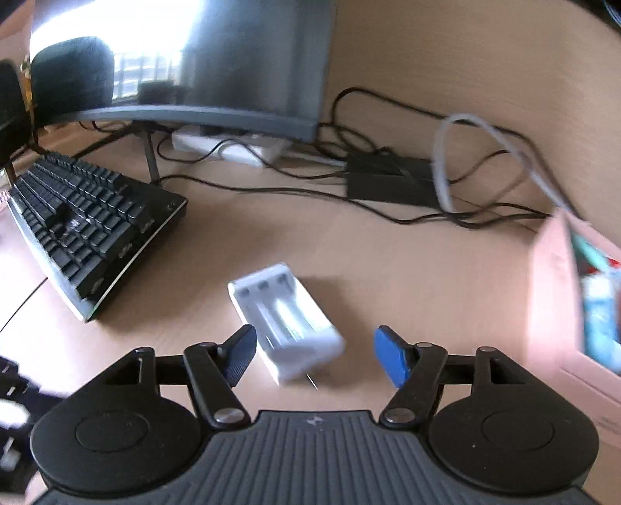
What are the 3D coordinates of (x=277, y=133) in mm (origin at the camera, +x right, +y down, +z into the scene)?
(-29, -104, 209)

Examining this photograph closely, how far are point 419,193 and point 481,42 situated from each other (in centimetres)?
18.8

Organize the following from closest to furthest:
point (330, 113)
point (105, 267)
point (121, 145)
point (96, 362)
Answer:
point (96, 362), point (105, 267), point (330, 113), point (121, 145)

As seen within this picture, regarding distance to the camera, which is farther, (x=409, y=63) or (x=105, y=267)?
(x=409, y=63)

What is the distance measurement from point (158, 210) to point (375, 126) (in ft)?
0.832

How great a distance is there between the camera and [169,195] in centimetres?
23.2

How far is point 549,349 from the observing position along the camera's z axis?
152 mm

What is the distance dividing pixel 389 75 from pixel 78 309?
1.214 feet

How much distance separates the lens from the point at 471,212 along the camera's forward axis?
298 mm

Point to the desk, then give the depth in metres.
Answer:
(388,272), 0.238 metres

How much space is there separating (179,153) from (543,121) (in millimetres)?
469

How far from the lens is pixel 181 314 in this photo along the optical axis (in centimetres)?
19.7

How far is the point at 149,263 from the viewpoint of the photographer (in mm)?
227

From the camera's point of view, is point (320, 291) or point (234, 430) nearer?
point (234, 430)

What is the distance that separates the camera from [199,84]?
211 mm

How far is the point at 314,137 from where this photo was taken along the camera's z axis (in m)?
0.199

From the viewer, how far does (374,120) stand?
0.309 metres

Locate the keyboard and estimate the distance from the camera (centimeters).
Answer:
(89, 229), 19.6 centimeters

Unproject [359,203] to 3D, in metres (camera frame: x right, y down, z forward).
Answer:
(0.045, -0.065, 0.294)
